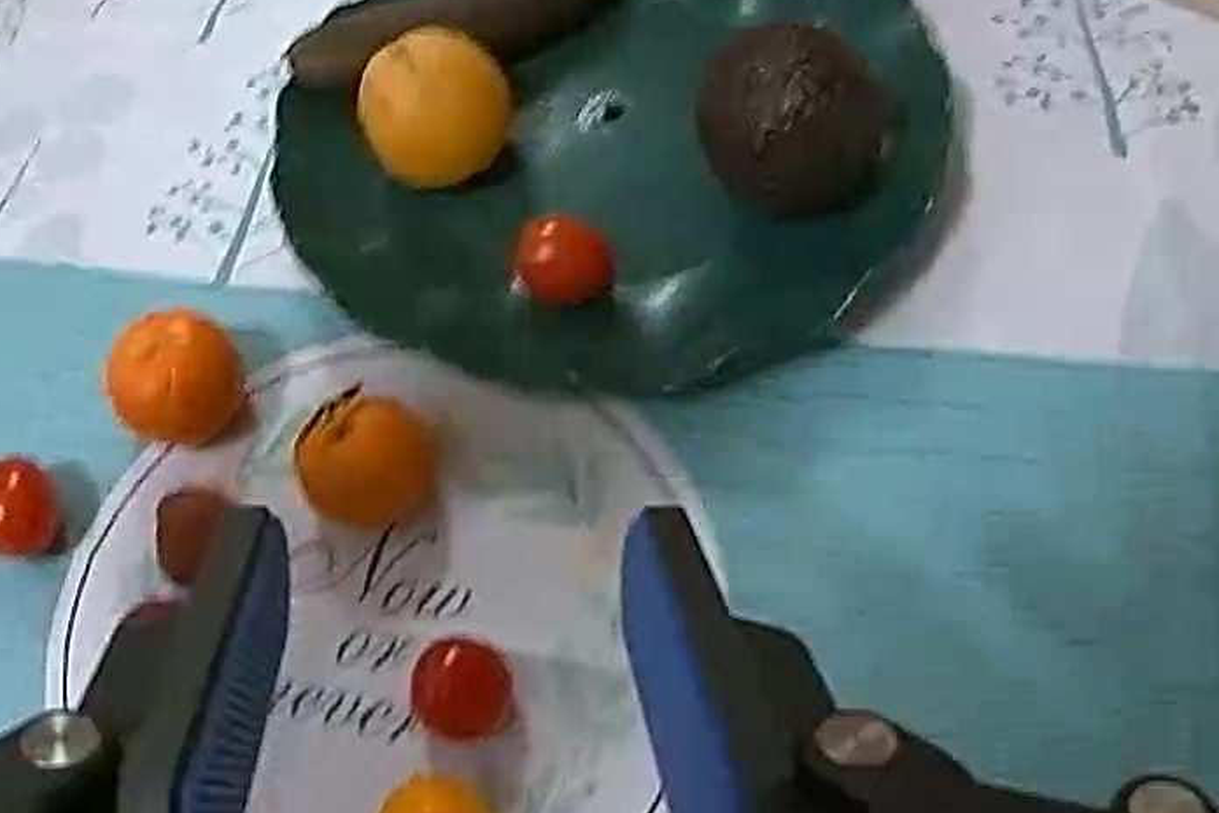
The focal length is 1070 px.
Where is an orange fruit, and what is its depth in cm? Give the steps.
Pixel: (433, 106)
Opposite edges: (402, 36), (468, 177)
Apparent size = sqrt((468 - 402)^2 + (177 - 36)^2) = 156 px
Physical size: about 5.2 cm
Depth = focal length * physical size / apparent size = 1070 * 5.2 / 156 = 35.7 cm
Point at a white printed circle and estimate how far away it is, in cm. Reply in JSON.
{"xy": [512, 556], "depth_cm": 29.3}
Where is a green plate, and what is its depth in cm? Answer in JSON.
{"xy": [725, 288], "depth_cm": 32.4}
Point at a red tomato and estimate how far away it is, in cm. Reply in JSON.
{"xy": [559, 256], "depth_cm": 32.1}
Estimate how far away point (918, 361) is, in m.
0.299
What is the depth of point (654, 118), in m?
0.373
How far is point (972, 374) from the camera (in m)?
0.292
